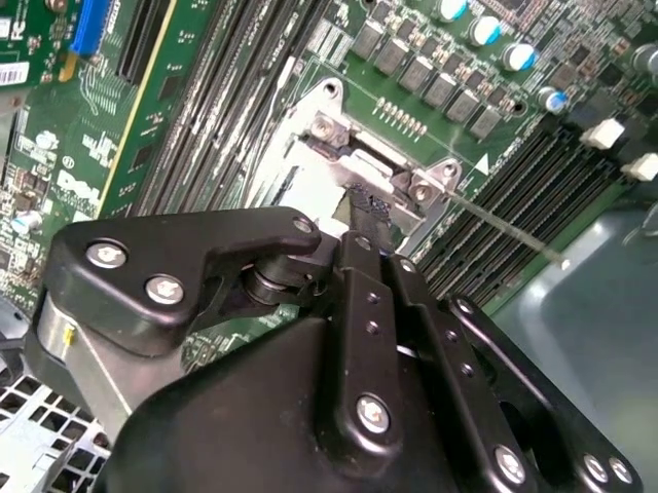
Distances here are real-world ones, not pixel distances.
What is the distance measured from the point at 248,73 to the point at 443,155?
81 millimetres

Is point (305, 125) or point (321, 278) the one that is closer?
point (321, 278)

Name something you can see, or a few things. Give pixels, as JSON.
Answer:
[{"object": "thin lever wire", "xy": [503, 227]}]

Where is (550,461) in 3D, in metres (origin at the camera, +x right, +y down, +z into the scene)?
(0.047, 0.045, 0.084)

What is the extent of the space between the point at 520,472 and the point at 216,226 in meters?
0.075

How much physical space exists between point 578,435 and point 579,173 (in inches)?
4.13

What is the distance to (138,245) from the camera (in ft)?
0.247

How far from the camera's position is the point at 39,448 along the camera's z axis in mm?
234

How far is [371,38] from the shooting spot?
5.47 inches

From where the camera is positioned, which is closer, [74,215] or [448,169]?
[448,169]

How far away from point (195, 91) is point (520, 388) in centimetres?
14.6

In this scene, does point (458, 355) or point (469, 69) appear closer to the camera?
point (458, 355)

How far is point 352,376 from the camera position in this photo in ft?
0.218

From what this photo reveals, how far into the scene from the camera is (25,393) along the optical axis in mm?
251

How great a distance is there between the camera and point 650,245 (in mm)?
144

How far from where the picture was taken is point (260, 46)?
0.147 metres

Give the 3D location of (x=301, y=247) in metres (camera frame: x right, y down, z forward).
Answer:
(-0.007, 0.001, 0.108)

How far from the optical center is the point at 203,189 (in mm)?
174
